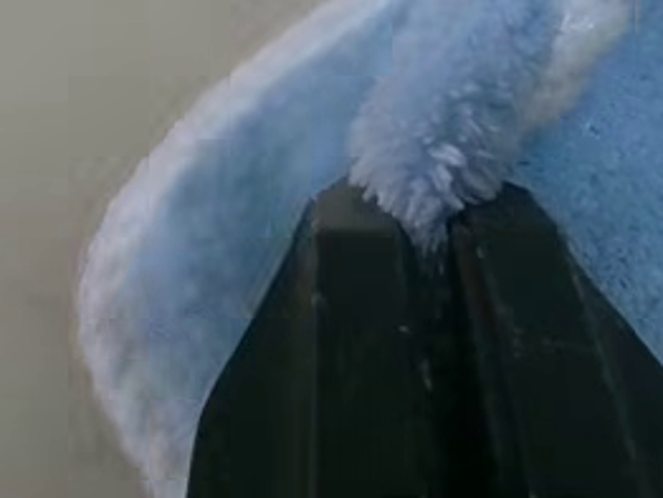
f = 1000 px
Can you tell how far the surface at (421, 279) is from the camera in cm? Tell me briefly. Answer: Roughly 8 centimeters.
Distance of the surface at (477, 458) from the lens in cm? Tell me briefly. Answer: 6 centimeters or so.
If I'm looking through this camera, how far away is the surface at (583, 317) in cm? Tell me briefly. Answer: Roughly 7 centimeters from the viewpoint.
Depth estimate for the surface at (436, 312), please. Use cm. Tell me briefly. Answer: The camera is 8 centimeters from the surface at (436, 312).
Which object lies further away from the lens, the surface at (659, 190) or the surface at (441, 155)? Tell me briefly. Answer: It's the surface at (659, 190).
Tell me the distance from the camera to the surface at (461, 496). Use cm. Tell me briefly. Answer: It's 7 centimeters away.
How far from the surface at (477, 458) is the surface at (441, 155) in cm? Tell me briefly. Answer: My estimate is 3 centimeters.
